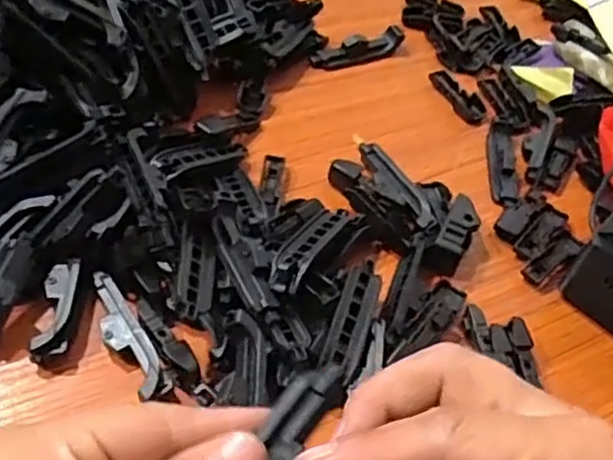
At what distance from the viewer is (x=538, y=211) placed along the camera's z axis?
42.5 cm

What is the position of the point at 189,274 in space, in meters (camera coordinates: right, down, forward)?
(-0.054, 0.021, 0.329)

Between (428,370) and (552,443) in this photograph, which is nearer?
(552,443)

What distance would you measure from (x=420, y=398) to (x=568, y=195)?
30.7cm

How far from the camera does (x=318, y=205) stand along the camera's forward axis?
0.392 m

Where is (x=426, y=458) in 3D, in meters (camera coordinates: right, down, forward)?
(0.030, 0.057, 0.175)

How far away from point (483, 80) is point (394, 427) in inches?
15.08

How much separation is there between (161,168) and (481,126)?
8.92 inches

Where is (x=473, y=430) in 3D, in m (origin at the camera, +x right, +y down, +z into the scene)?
(0.042, 0.051, 0.175)

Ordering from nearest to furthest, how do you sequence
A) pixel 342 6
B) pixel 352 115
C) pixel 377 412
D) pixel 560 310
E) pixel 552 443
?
pixel 552 443
pixel 377 412
pixel 560 310
pixel 352 115
pixel 342 6

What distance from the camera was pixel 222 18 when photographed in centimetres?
45.9

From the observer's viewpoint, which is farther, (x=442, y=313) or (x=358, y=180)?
(x=358, y=180)

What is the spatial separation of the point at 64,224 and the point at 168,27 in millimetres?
147

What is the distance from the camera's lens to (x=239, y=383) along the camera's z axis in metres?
0.311

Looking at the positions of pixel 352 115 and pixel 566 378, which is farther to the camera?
pixel 352 115

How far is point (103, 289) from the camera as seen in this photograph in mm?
341

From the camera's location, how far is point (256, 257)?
339 mm

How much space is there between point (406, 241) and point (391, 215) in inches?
0.75

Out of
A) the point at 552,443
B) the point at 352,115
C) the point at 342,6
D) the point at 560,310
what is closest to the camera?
the point at 552,443

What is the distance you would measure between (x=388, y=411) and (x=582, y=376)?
20.2cm

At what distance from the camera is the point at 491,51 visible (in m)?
0.541

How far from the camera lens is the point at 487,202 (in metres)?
0.438

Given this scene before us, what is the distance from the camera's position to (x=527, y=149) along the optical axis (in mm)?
466
